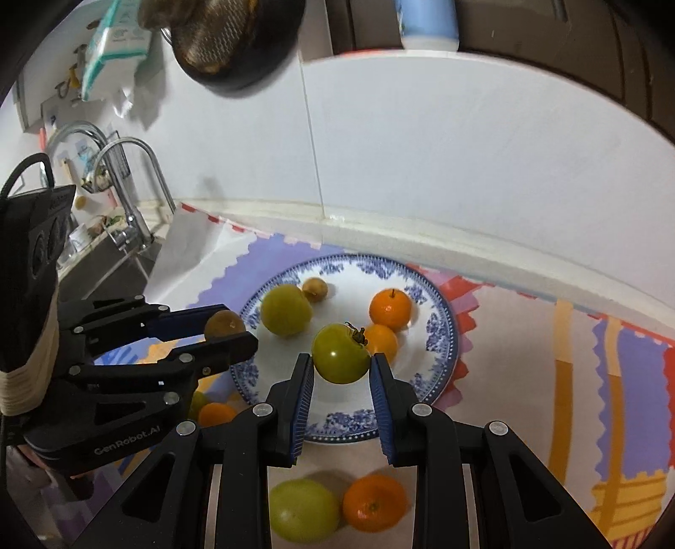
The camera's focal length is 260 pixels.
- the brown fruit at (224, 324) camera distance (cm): 14.8
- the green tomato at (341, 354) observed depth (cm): 11.2
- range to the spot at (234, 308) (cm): 29.2
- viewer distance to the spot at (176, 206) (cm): 33.2
